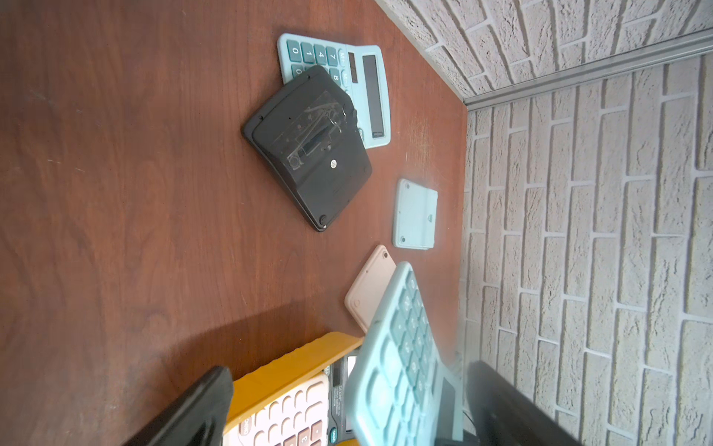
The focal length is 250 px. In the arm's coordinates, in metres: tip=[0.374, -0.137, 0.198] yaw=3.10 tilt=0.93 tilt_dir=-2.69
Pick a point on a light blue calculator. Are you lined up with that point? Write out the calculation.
Light blue calculator: pixel (352, 64)
Where the gripper would land, going straight down: (187, 281)
Gap right in the image ≈ 0.189 m
Gap up in the image ≈ 0.232 m
Image right, in the arm's axes = (cos(yaw), sin(yaw)) = (cos(3.10), sin(3.10)) = (-0.999, 0.042)
Image up, in the arm's axes = (-sin(yaw), cos(yaw)) = (-0.042, -0.999)
Move = gap right × image right + gap up × image up = 0.189 × (-0.999, 0.042) + 0.232 × (-0.042, -0.999) = (-0.199, -0.224) m
New position = tip + move = (0.374, -0.137) + (-0.199, -0.224) = (0.175, -0.361) m
Length of the move = √((-0.199)² + (-0.224)²) = 0.300 m
Lined up (within 0.02 m)? 0.300 ≥ 0.02, so no
